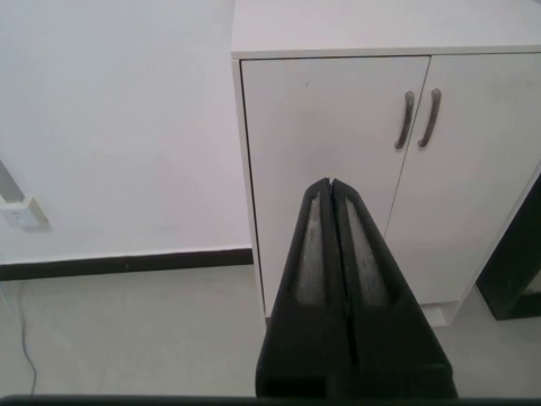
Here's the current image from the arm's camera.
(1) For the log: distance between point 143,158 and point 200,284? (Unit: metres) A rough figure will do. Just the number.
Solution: 0.45
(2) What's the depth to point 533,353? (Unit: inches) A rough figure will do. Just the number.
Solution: 39
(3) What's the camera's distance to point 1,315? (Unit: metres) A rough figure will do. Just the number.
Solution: 1.15
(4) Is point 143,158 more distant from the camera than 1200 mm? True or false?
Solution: False
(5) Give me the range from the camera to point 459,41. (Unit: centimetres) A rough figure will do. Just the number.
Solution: 49
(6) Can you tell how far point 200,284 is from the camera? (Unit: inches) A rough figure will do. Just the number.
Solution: 46
